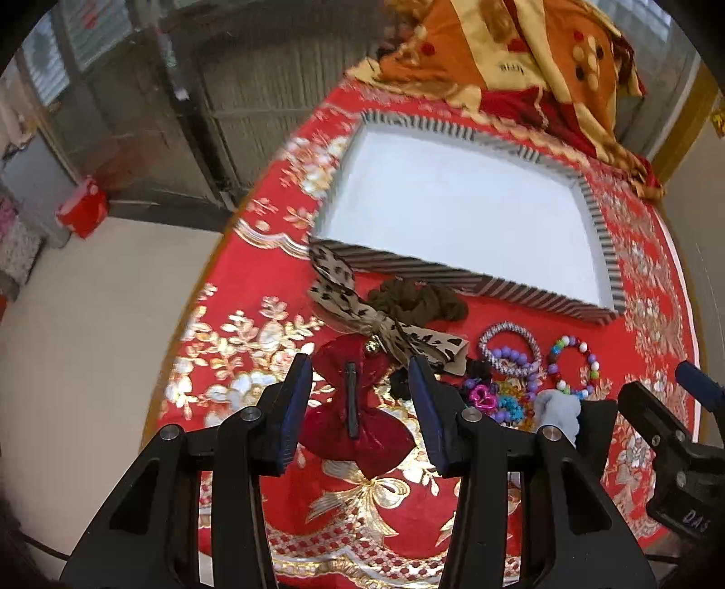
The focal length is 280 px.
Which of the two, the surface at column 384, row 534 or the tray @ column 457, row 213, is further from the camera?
The tray @ column 457, row 213 is more distant.

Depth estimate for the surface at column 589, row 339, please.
Its depth is about 9 inches.

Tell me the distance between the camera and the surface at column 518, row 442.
About 3 inches from the camera.

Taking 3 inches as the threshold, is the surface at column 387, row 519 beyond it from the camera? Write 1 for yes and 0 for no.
1

